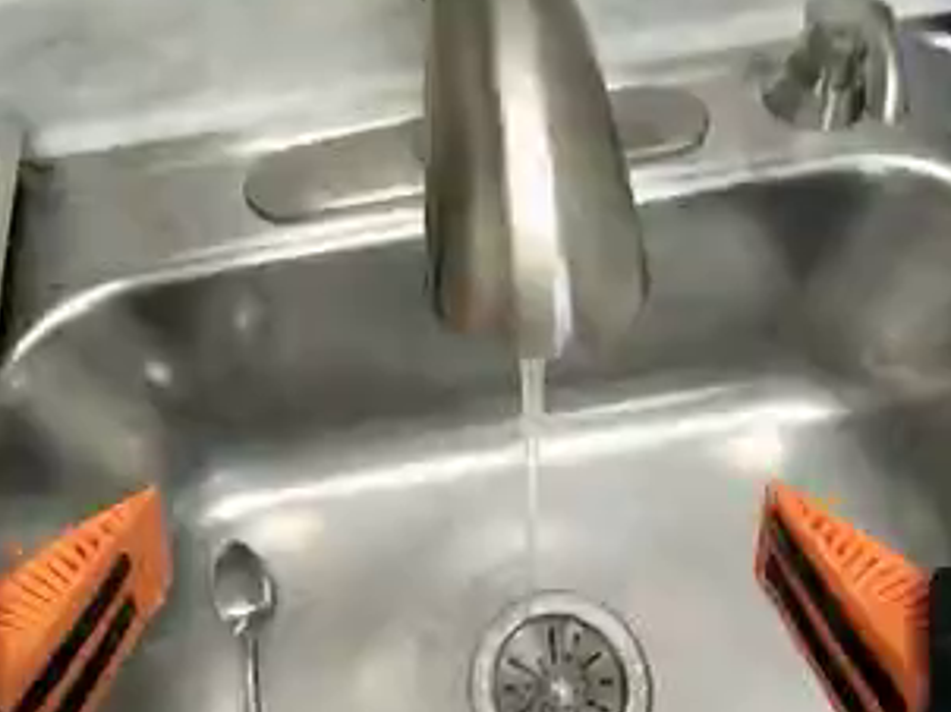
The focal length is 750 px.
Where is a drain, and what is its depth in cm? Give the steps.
Pixel: (562, 672)
Opposite edges: (470, 689), (650, 689)
Apparent size = 650 - 470 = 180 px
Physical size ≈ 11.4 cm
Depth = focal length * physical size / apparent size = 750 * 11.4 / 180 = 47.5 cm
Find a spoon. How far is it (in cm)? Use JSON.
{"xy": [240, 584], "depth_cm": 50.7}
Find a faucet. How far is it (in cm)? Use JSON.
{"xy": [533, 231], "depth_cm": 16.3}
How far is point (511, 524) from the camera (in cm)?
53.2
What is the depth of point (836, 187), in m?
0.417
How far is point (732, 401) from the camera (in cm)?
56.1
